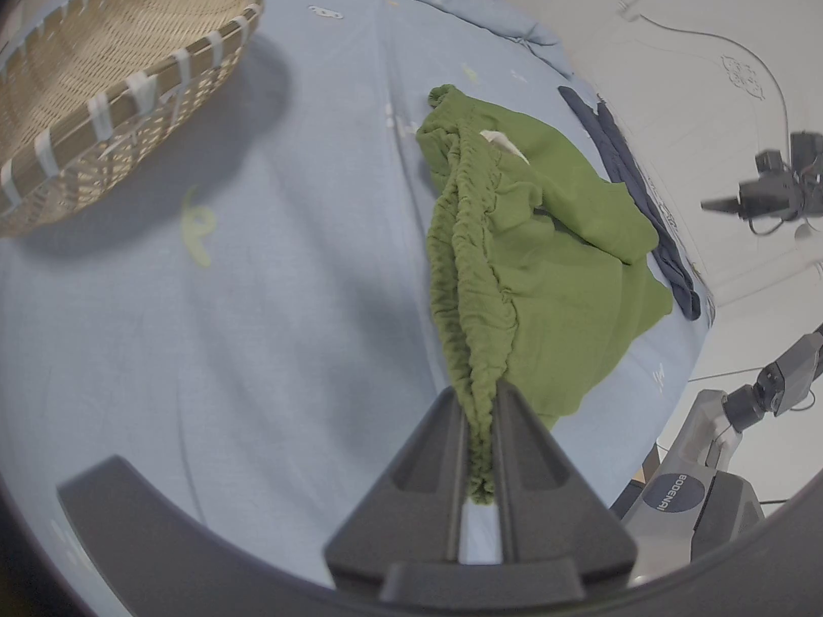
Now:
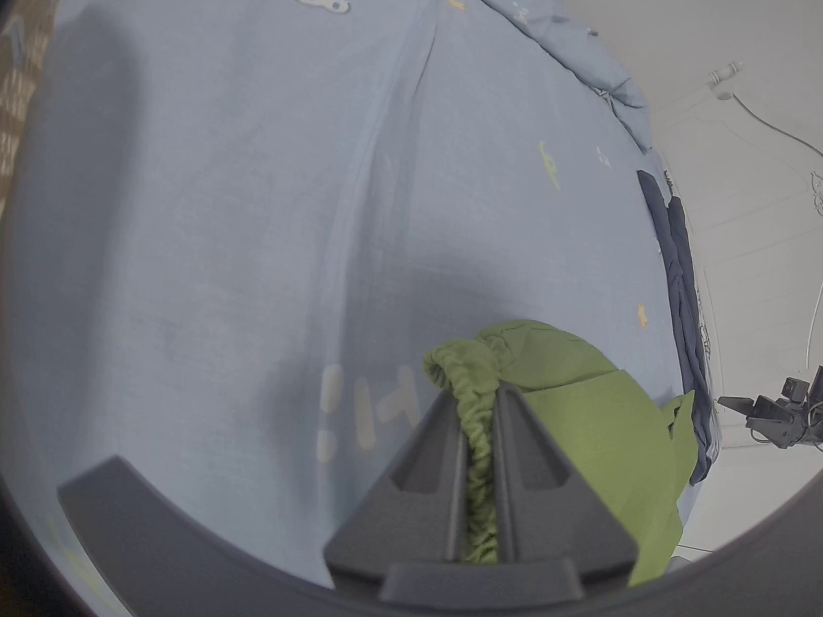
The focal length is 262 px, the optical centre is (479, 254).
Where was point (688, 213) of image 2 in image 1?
[621, 117]
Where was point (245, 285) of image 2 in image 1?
[352, 91]
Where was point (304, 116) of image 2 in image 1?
[353, 53]
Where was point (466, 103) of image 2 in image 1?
[416, 49]
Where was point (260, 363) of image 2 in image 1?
[361, 108]
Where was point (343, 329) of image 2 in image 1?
[388, 105]
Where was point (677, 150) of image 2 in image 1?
[604, 74]
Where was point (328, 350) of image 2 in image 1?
[385, 109]
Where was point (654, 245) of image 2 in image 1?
[580, 130]
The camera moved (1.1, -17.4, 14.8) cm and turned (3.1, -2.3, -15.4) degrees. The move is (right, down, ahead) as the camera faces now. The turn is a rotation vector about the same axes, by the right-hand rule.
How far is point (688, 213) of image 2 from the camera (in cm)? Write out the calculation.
Match in image 1: (621, 117)
Lens distortion: too large to triangulate
Depth ≈ 81.6 cm
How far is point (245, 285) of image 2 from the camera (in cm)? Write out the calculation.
Match in image 1: (352, 91)
Lens distortion: too large to triangulate
Depth ≈ 6.8 cm
